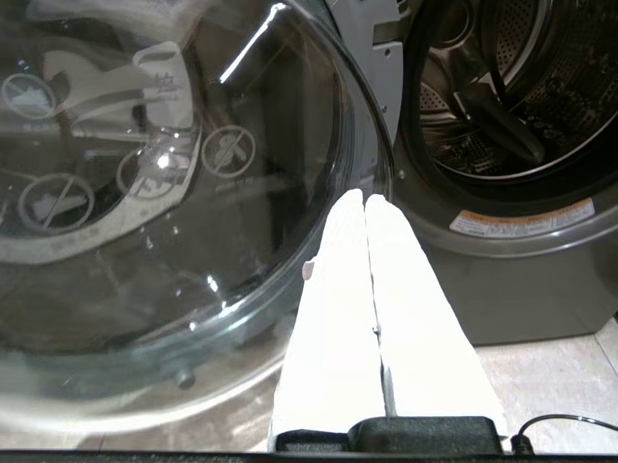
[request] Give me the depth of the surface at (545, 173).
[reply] Roughly 69.5 centimeters.
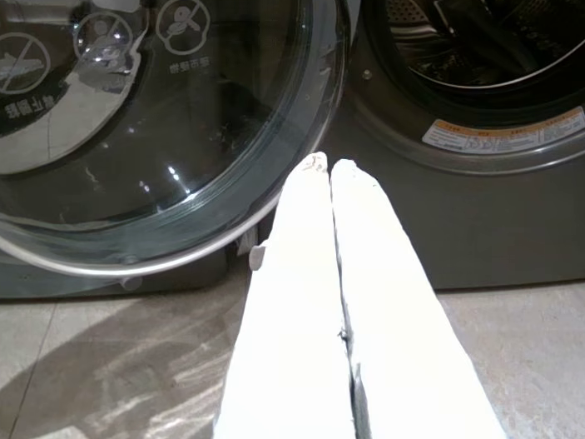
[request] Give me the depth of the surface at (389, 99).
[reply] Roughly 72.4 centimeters.
